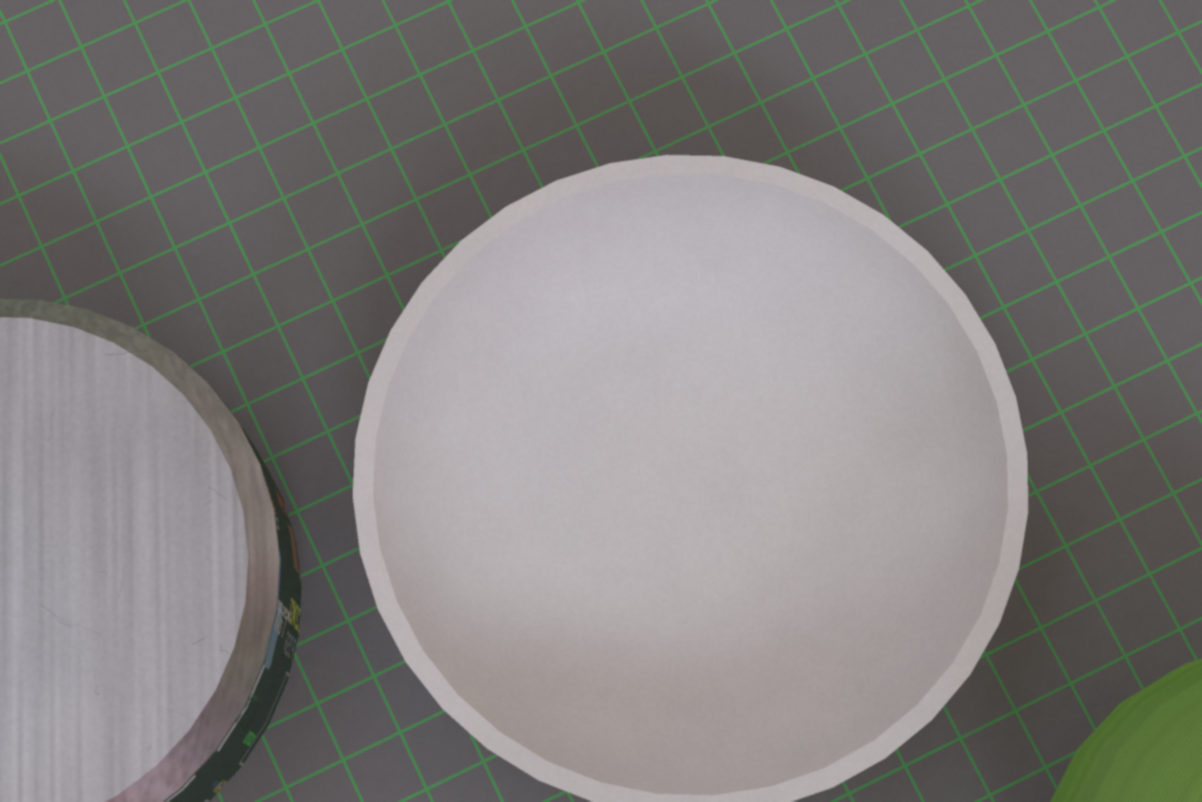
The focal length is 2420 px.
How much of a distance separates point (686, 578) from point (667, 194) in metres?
0.061

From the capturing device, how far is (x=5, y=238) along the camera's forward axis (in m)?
0.401

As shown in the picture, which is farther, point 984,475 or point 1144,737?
point 984,475

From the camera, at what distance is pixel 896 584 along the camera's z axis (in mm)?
378

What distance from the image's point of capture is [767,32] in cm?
40.9

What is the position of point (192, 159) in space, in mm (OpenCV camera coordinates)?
(-68, -40, 404)

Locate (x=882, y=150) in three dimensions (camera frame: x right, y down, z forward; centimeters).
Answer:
(4.7, -4.2, 40.4)

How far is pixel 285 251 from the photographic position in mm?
400

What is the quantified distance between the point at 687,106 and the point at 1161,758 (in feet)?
0.459

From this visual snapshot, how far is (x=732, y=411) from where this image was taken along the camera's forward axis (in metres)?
0.389

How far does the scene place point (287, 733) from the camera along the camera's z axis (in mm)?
381

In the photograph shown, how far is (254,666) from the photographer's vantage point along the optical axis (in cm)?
35.2

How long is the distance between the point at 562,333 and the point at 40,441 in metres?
0.085

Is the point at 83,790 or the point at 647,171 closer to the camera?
the point at 83,790

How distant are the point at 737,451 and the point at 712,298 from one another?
25mm

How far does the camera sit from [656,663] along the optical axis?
380mm
